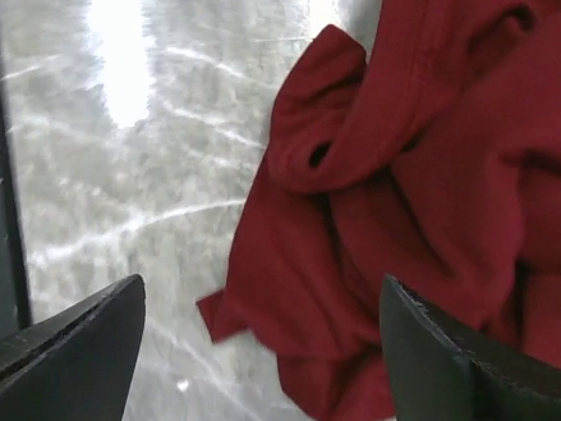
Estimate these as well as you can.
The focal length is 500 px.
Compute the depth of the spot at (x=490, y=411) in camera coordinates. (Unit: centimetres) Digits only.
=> 7.0
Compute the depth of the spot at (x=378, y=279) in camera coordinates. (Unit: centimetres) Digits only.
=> 21.0
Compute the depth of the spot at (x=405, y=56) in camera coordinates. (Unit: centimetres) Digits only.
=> 19.1
